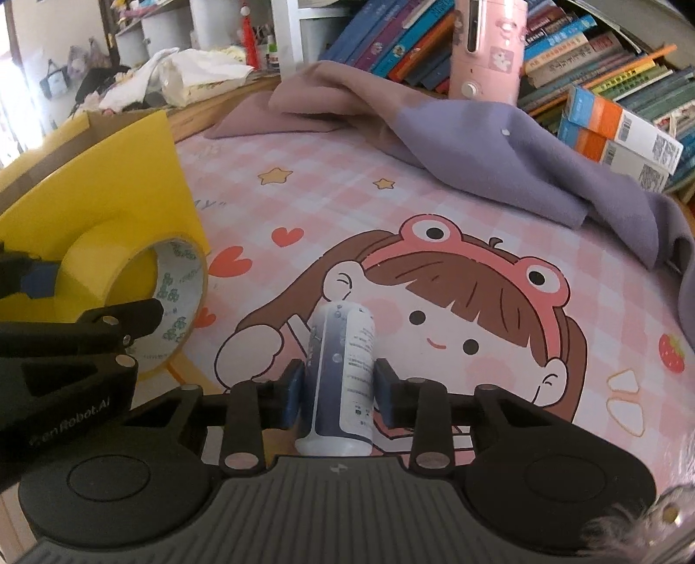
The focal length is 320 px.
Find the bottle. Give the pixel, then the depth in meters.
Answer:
(342, 373), 0.118 meters

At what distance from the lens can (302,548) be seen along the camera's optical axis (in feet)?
0.12

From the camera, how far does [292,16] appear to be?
0.36 metres

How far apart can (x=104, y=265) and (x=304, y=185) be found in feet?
0.68

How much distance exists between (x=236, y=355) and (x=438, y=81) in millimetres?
430

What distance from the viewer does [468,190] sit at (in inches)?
10.76

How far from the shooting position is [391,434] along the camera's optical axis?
0.14 metres

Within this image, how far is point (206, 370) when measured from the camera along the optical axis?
0.555ft

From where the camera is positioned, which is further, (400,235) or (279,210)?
(279,210)

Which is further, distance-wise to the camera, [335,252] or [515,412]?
[335,252]

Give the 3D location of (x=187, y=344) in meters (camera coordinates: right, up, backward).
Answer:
(-0.099, -0.038, -0.181)

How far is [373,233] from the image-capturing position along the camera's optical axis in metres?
0.24

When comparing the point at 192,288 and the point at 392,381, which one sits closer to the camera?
the point at 392,381

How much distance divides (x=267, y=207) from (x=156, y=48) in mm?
1082

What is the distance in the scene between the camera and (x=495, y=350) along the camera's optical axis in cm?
17.3

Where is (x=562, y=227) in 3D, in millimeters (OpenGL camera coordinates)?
(199, 51, -250)

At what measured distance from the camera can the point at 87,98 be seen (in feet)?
1.93

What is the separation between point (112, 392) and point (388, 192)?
26.1 centimetres
